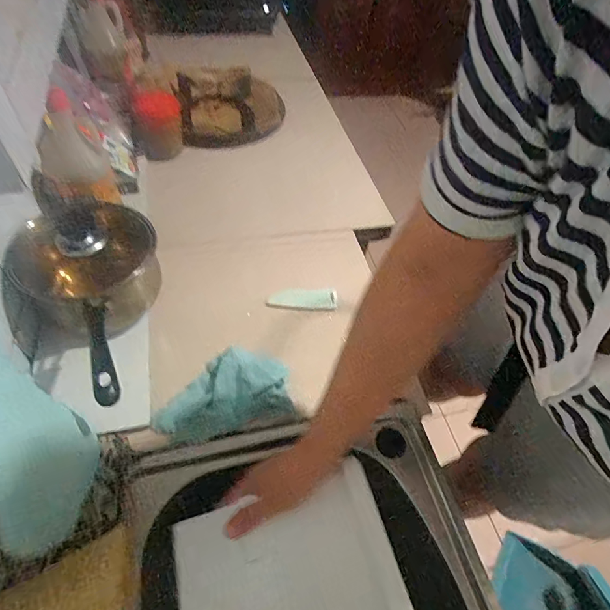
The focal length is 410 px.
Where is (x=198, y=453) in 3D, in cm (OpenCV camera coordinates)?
(-12.9, 17.9, 49.3)

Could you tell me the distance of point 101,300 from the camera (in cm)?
49.2

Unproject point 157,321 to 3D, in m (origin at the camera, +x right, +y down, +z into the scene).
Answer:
(-0.244, 0.028, 0.674)

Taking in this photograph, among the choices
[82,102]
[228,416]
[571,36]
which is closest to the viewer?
[571,36]

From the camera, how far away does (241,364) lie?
530mm

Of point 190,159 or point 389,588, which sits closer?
point 389,588

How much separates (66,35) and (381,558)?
93.3 centimetres

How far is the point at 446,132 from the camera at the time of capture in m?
0.28

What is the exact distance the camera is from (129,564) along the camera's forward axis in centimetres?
40.9

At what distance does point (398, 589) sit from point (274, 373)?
0.859ft

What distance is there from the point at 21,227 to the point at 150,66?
28.13 inches

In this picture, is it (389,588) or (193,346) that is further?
(193,346)

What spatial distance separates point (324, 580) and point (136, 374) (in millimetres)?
356

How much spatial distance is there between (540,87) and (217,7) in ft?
4.03

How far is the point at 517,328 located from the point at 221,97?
0.98 m

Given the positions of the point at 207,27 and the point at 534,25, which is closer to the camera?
the point at 534,25

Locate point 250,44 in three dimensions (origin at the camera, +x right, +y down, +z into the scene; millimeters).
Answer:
(-155, -732, 1138)

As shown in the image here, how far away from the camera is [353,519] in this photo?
0.44 metres

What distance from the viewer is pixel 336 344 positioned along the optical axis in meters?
0.68

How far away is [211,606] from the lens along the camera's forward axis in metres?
0.39

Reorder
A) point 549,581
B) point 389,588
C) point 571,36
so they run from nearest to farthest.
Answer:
point 571,36, point 389,588, point 549,581

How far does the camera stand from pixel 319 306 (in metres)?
0.65

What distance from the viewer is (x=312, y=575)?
40.9 centimetres
